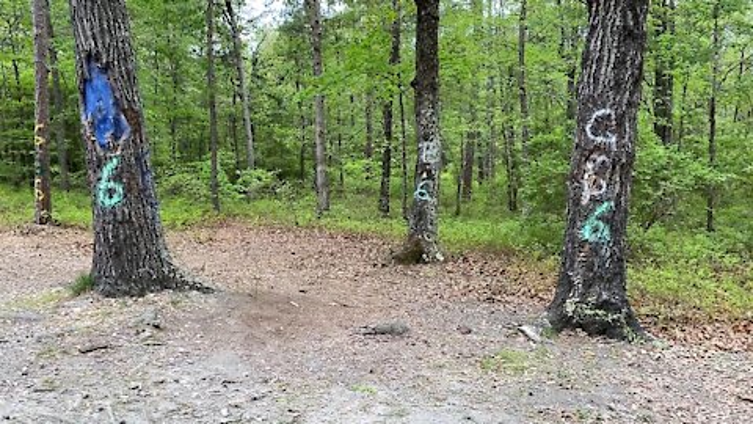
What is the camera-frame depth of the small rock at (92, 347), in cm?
493.4
